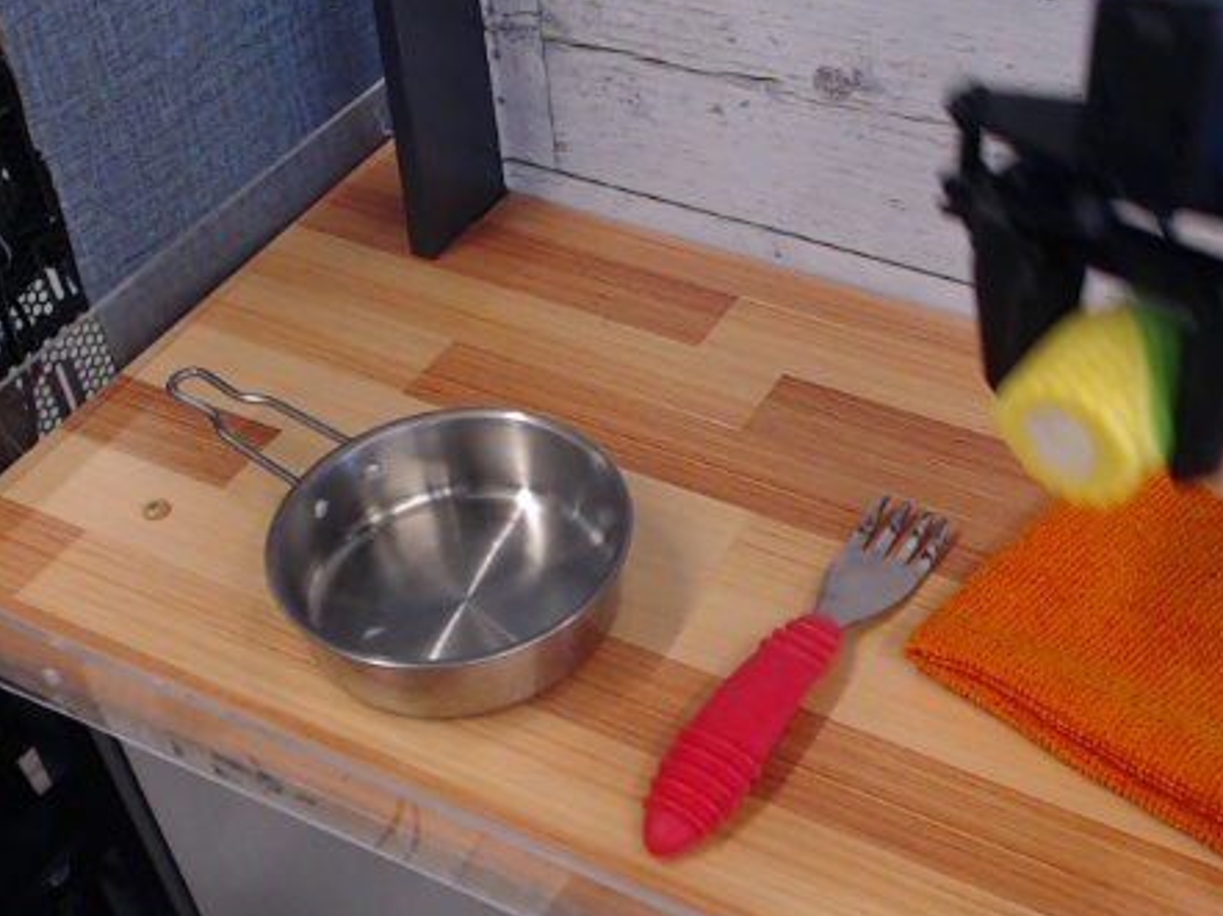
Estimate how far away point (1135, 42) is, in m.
0.326
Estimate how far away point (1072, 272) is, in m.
0.390
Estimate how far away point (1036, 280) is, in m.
0.378
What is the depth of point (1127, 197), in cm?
34.3
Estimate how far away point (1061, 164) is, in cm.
35.4
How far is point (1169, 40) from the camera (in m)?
0.321
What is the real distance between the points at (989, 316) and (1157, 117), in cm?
6.8
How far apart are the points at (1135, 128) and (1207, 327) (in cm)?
4.3
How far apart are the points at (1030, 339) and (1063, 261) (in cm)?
2.1
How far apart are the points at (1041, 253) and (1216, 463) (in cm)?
6.0
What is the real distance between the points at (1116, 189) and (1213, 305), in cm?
3.1
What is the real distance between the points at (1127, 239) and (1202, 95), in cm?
4.5
